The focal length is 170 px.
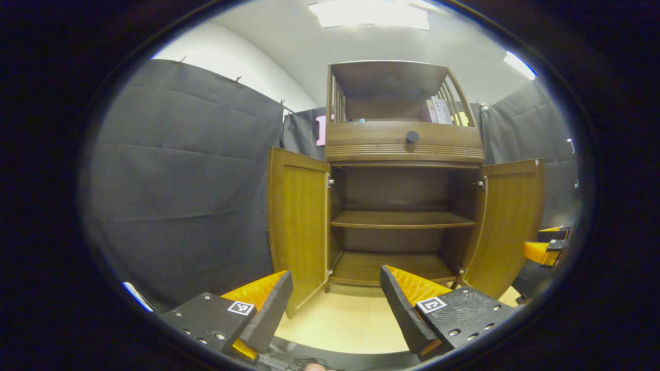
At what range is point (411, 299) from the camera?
2.73 inches

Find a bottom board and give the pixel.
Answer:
(368,267)

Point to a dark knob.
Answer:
(412,136)

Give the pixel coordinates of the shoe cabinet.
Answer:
(405,170)
